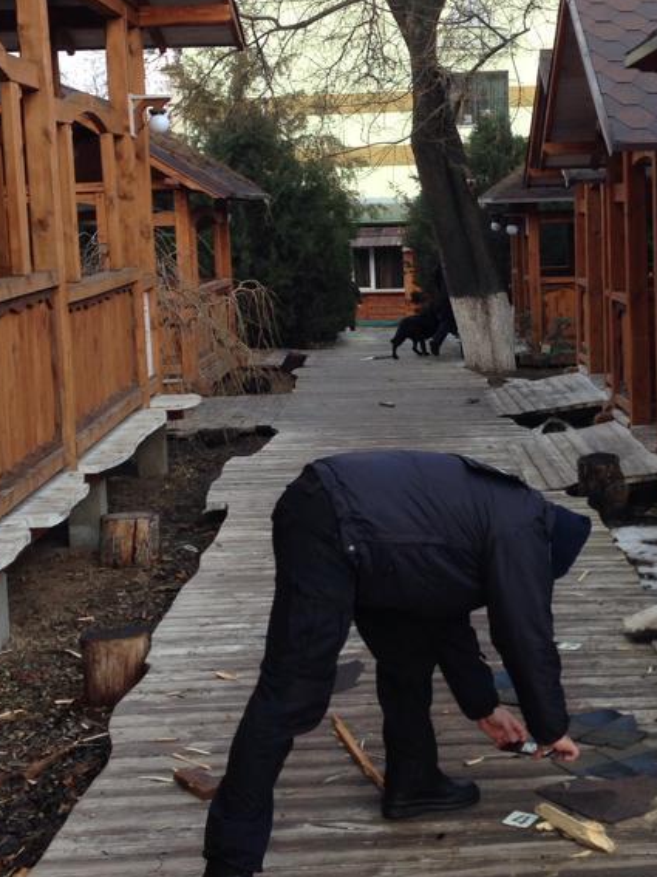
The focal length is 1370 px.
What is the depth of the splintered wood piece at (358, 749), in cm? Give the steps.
Edge pixels: (330, 716), (382, 788)
True size ≈ 32.4 cm
Size in pixels = sqrt((382 - 330)^2 + (788 - 716)^2) = 89 px
Depth = focal length * true size / size in pixels = 1370 * 32.4 / 89 = 498.7 cm
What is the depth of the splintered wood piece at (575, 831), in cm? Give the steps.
Edge pixels: (536, 812), (616, 845)
True size ≈ 26.9 cm
Size in pixels = sqrt((616 - 536)^2 + (845 - 812)^2) = 87 px
Depth = focal length * true size / size in pixels = 1370 * 26.9 / 87 = 423.6 cm
